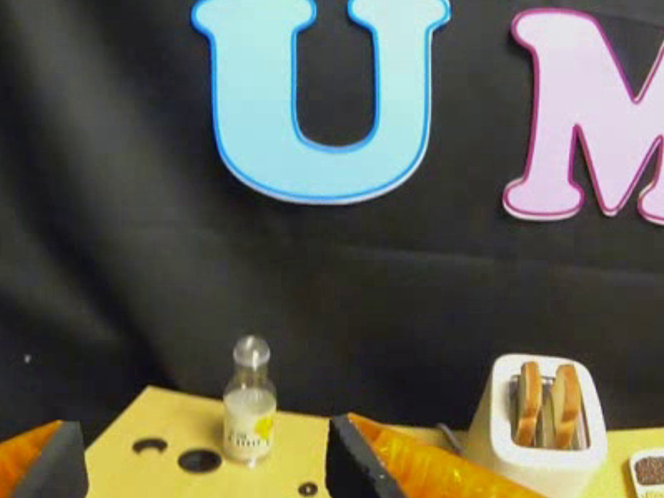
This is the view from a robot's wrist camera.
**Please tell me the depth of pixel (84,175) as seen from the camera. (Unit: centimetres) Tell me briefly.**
Relative to the camera, pixel (84,175) sits at a depth of 67.3 centimetres.

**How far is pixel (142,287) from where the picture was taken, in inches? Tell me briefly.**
From the viewpoint of this photo, pixel (142,287) is 28.6 inches away.

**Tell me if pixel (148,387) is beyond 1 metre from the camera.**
Nope.

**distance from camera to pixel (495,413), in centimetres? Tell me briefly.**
From the viewpoint of this photo, pixel (495,413) is 50.9 centimetres away.

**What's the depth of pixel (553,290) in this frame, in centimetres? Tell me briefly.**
Pixel (553,290) has a depth from the camera of 69.5 centimetres.

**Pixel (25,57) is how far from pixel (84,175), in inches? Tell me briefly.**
Taking depth into account, pixel (84,175) and pixel (25,57) are 8.8 inches apart.

